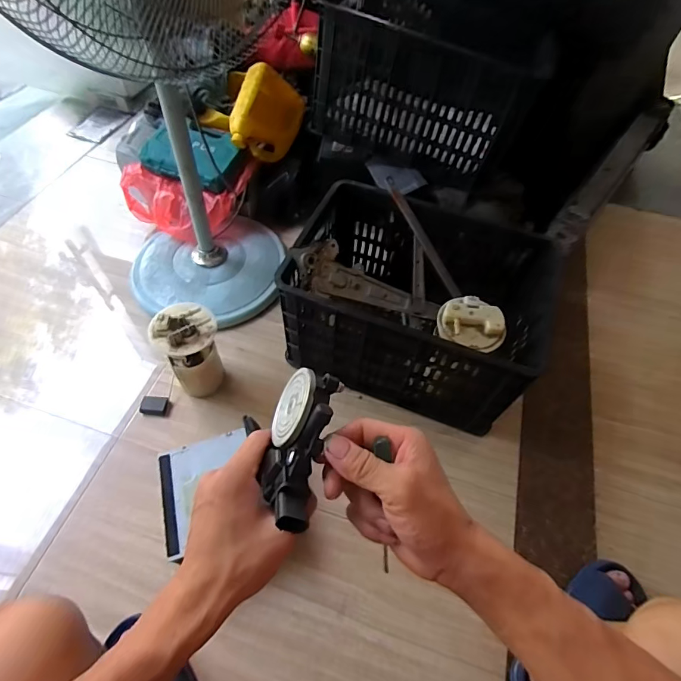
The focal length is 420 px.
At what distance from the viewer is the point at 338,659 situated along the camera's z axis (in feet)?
2.230

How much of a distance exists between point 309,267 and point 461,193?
44.9 cm

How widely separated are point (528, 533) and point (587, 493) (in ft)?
0.512

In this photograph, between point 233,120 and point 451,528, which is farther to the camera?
point 233,120

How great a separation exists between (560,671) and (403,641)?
51.1 cm

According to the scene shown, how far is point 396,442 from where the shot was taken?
32.0cm

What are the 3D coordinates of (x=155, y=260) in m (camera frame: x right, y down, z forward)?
(-0.479, -0.208, 1.066)

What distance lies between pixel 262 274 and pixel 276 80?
20.23 inches

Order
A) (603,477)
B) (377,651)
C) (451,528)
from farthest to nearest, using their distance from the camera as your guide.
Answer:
1. (603,477)
2. (377,651)
3. (451,528)

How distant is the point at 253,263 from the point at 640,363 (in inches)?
39.24

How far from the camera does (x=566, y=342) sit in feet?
3.330

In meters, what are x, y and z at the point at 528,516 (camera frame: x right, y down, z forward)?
(0.360, 0.338, 0.818)

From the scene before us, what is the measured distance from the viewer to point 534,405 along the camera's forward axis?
933 mm

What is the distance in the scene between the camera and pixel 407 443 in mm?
317

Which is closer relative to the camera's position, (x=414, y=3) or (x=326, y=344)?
(x=326, y=344)

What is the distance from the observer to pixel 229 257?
1.063 metres

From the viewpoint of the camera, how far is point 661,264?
51.55 inches

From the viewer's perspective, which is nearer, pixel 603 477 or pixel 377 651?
pixel 377 651

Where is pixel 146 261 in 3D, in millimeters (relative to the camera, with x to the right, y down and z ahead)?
(-503, -207, 1066)

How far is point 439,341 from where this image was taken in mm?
728

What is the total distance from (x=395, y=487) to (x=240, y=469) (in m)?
0.116

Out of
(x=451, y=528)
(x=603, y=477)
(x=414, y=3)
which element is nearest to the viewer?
(x=451, y=528)

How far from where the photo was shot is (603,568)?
2.479 ft
